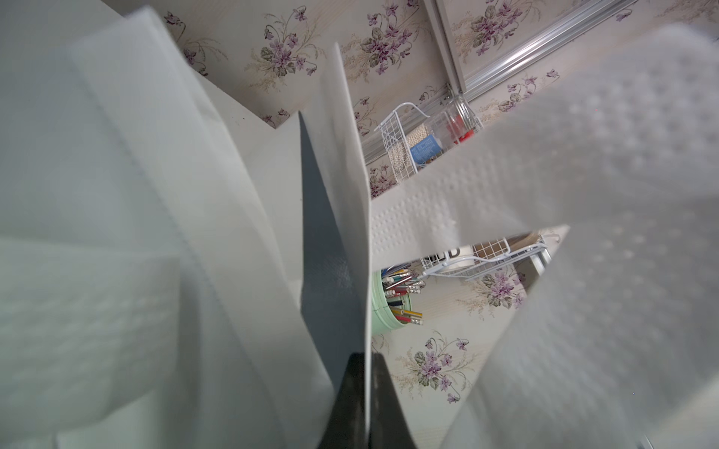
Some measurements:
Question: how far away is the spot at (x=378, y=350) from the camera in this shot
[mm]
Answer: 586 millimeters.

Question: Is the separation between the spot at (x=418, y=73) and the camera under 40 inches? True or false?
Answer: True.

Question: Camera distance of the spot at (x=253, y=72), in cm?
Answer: 50.5 centimeters.

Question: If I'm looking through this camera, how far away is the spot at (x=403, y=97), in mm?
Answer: 630 millimeters.

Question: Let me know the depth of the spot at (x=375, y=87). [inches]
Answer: 23.3 inches.

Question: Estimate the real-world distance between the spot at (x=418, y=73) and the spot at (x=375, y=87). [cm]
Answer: 10.4 centimeters.

